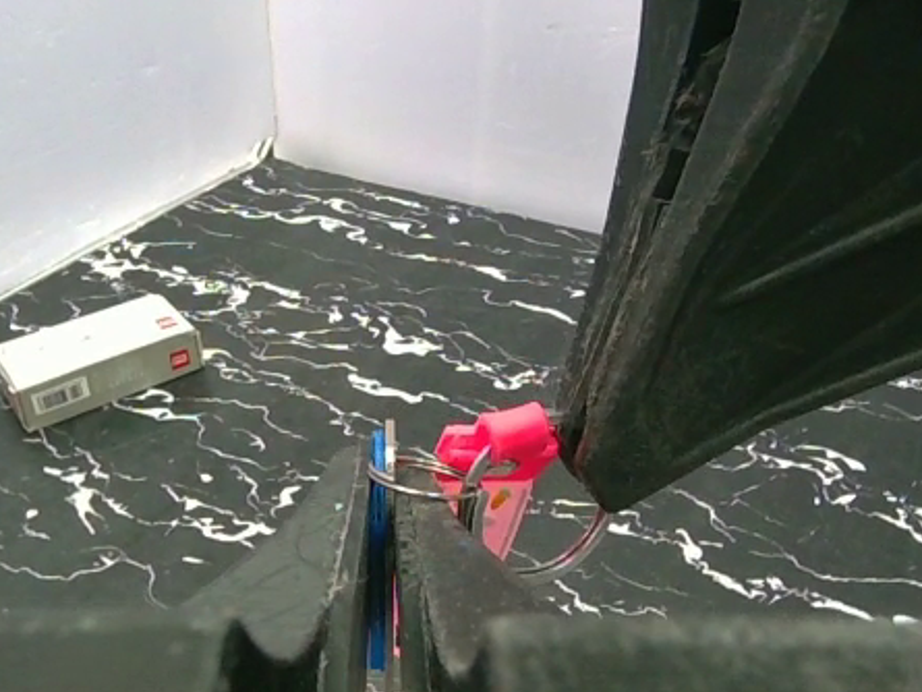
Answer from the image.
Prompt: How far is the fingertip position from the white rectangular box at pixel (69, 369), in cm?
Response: approx. 37.2 cm

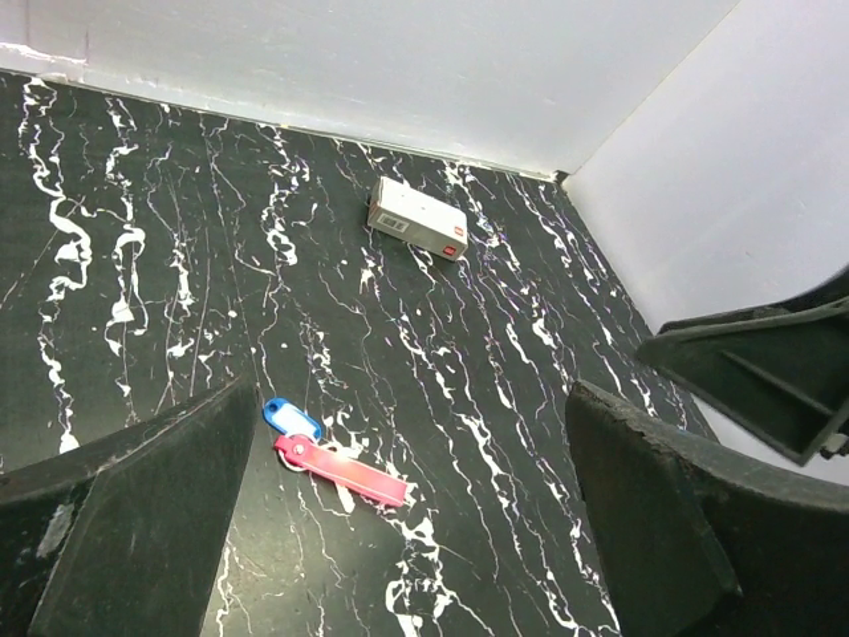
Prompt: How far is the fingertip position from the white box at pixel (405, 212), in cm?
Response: approx. 43.5 cm

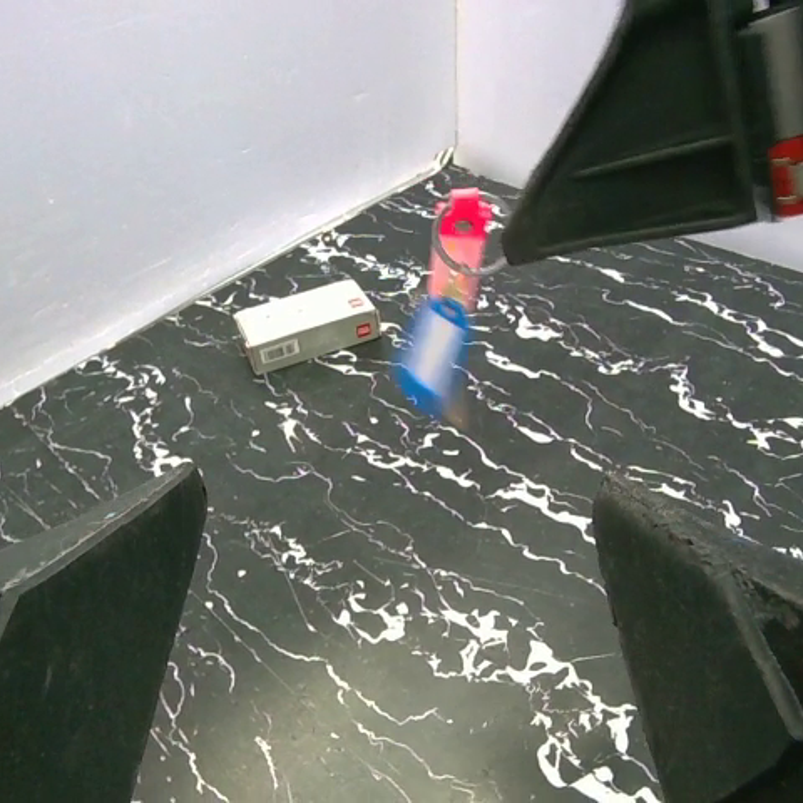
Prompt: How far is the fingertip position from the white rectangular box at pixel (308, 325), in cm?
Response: approx. 41.3 cm

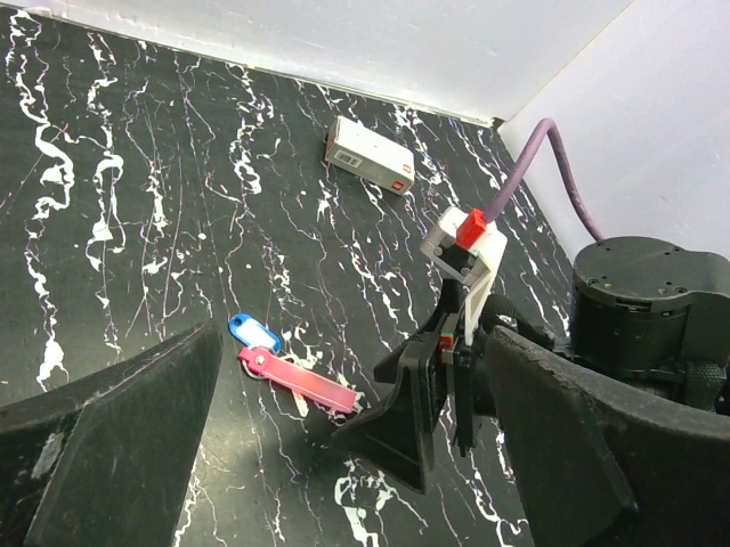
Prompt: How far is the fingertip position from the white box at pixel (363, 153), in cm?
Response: approx. 42.0 cm

